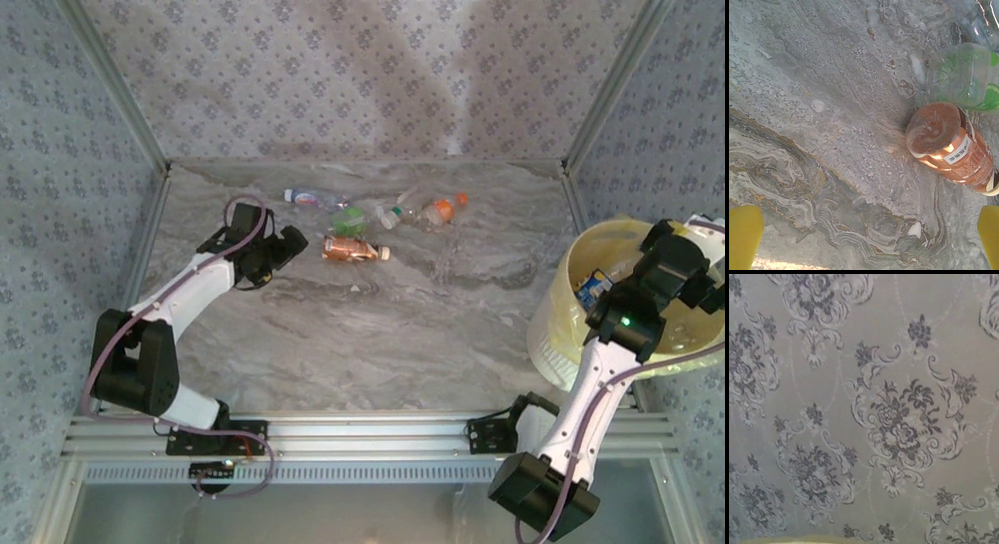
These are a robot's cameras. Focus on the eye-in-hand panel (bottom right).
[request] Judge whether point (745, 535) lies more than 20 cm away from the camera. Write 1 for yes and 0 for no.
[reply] 1
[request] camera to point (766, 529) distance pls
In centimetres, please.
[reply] Roughly 29.4 cm from the viewpoint.
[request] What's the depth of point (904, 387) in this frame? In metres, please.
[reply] Depth: 0.166 m.
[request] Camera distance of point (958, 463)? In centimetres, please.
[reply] Around 16.7 cm.
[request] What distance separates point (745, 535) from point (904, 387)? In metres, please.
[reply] It's about 0.237 m.
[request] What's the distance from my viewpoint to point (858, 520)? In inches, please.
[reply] It's roughly 8.9 in from the lens.
